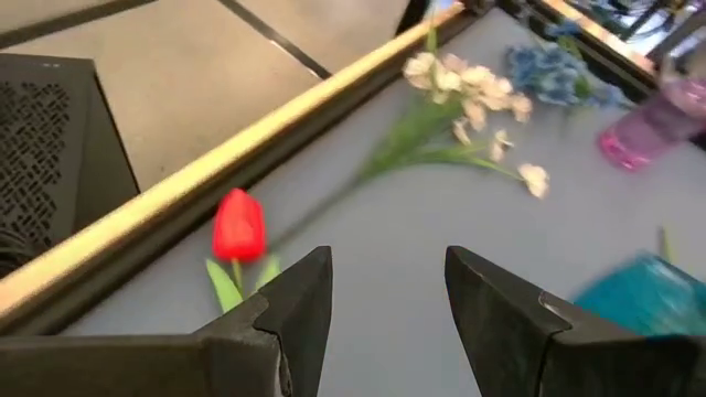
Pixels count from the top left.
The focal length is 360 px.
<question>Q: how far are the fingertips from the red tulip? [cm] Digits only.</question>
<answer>14.6</answer>
